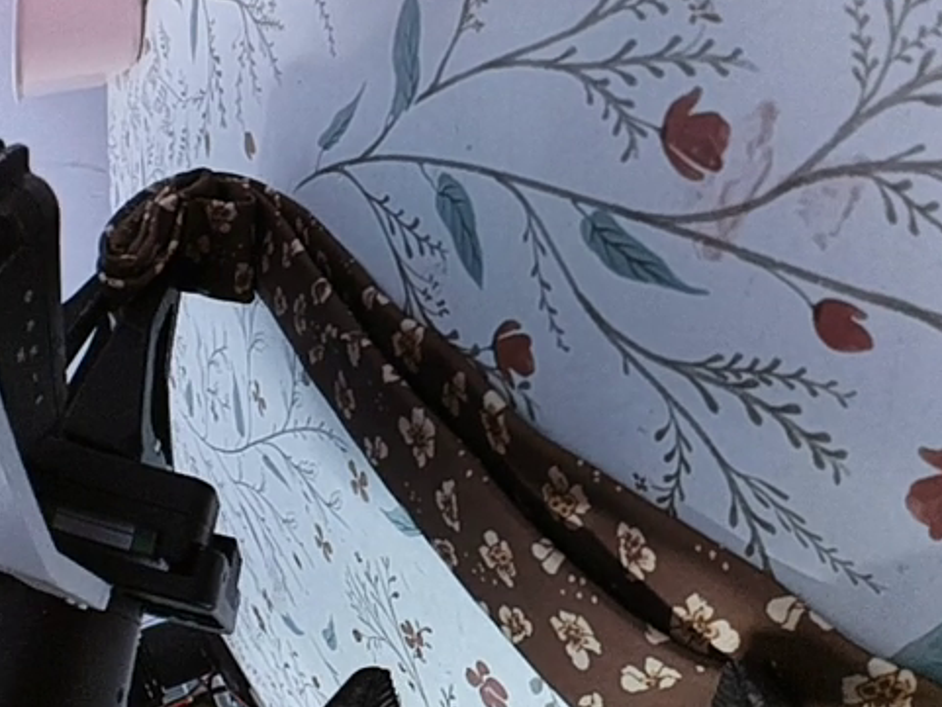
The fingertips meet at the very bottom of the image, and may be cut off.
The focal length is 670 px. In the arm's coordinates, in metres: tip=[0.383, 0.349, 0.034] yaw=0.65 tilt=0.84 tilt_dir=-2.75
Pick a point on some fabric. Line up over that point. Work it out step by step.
Fabric: at (629, 610)
Spot straight below the gripper: (633, 639)
Gap right in the image: about -0.004 m
Gap up in the image: about 0.003 m
Image right, in the arm's axes = (cos(yaw), sin(yaw)) = (cos(0.65), sin(0.65)) = (0.796, 0.605)
Image up, in the arm's axes = (-sin(yaw), cos(yaw)) = (-0.605, 0.796)
Move = gap right * image right + gap up * image up = -0.004 * (0.796, 0.605) + 0.003 * (-0.605, 0.796) = (-0.005, 0.000) m
New position = tip + move = (0.383, 0.349) + (-0.005, 0.000) = (0.378, 0.349) m
Distance to move = sqrt((-0.005)^2 + 0.000^2) = 0.005 m
Lined up to begin with (within 0.02 m)? 0.005 < 0.02, so yes
